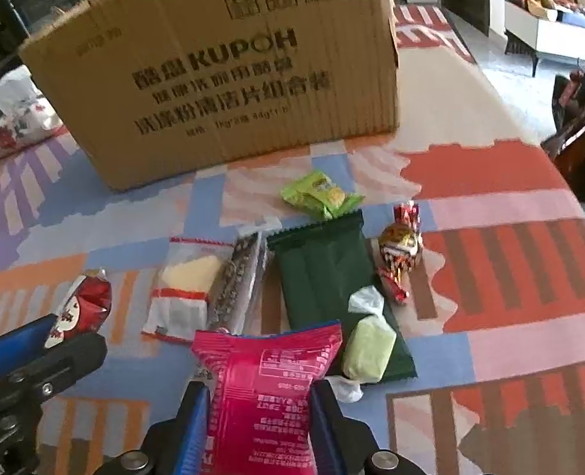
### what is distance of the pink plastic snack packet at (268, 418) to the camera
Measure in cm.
10.6 cm.

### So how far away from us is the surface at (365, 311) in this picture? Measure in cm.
15.0 cm.

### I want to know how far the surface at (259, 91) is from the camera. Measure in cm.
22.3 cm.

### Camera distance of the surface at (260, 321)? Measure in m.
0.177 m.

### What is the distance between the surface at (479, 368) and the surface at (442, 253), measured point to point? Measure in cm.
6.4 cm.

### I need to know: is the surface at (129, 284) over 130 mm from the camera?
Yep.

